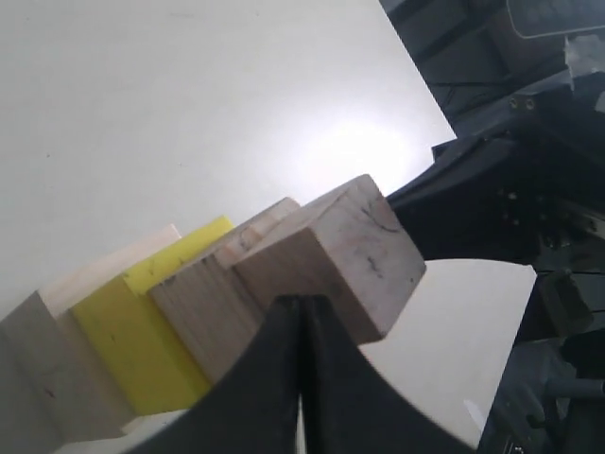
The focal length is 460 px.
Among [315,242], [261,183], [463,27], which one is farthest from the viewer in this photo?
[463,27]

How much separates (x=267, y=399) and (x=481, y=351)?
0.618 meters

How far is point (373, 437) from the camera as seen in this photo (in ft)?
0.202

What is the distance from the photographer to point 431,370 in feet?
1.728

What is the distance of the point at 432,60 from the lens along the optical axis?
8.935 feet

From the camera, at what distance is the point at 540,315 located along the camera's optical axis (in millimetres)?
2043

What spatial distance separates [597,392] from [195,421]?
66.38 inches

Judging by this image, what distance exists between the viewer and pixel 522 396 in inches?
76.55

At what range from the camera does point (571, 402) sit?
4.820 ft

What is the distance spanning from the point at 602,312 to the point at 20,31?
2700 mm

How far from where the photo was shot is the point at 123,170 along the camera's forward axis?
35.5 centimetres

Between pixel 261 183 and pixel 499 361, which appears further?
pixel 499 361

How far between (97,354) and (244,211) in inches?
8.84

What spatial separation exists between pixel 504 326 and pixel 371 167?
0.318 metres

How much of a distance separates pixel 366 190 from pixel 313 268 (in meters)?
0.034

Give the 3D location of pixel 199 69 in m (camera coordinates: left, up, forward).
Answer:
(0.098, 0.132, 0.453)

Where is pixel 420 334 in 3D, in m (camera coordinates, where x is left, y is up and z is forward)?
(-0.137, -0.147, 0.537)

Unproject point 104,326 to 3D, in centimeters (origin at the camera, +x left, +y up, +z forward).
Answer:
(8.3, -5.1, 19.8)

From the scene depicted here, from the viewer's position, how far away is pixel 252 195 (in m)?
0.439

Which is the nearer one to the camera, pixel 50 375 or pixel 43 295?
pixel 43 295

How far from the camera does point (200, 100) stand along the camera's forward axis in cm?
43.8

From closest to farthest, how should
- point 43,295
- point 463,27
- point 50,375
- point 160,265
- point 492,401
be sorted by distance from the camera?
point 160,265 < point 43,295 < point 50,375 < point 492,401 < point 463,27

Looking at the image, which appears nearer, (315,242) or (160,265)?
(315,242)
